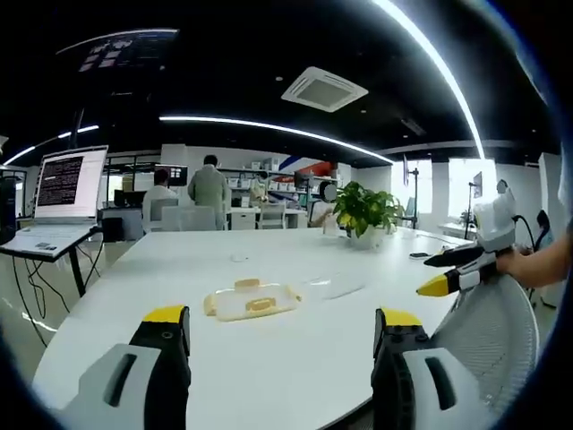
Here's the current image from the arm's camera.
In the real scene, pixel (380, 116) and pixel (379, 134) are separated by 111.0 cm, point to point.
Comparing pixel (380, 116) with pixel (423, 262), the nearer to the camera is pixel (423, 262).
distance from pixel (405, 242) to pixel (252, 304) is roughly 110.4 cm
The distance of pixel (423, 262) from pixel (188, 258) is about 94.8 cm.
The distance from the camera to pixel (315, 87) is 225.7 cm.
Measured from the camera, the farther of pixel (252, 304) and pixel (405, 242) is pixel (405, 242).
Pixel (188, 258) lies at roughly 62.2 cm from the camera.
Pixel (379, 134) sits 415.6 cm from the camera.
